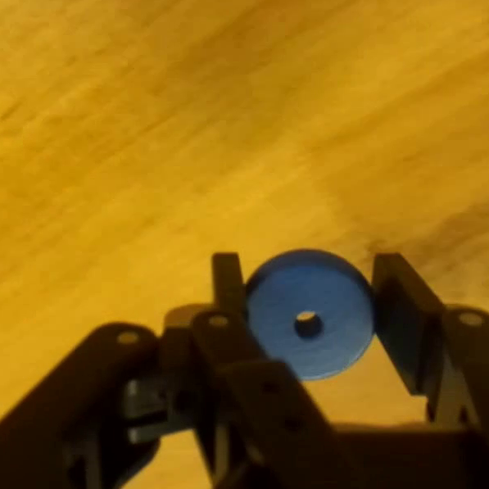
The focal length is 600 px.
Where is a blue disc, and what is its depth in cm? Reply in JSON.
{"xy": [310, 305], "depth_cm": 15.9}
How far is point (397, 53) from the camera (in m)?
0.20
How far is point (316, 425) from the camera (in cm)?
8.7
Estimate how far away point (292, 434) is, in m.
0.09
